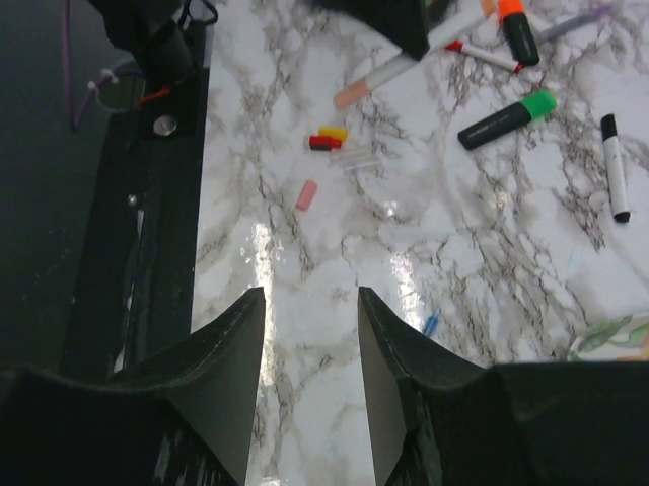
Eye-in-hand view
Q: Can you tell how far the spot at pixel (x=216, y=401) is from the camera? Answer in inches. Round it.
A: Its depth is about 3 inches.
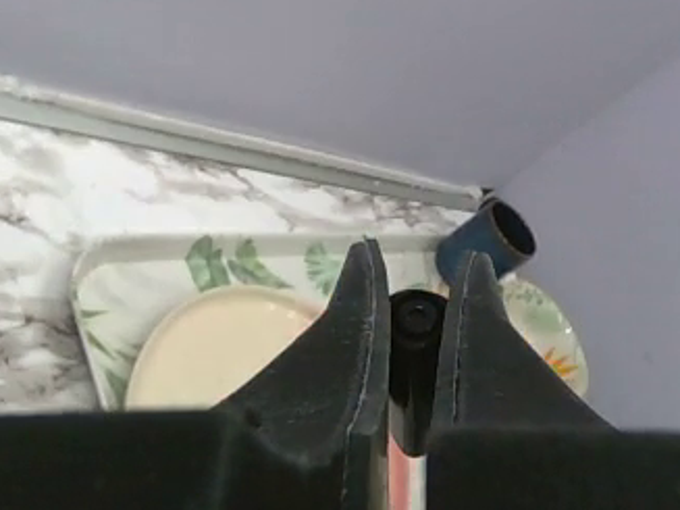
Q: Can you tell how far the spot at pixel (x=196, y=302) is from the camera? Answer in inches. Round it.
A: Its depth is about 22 inches.
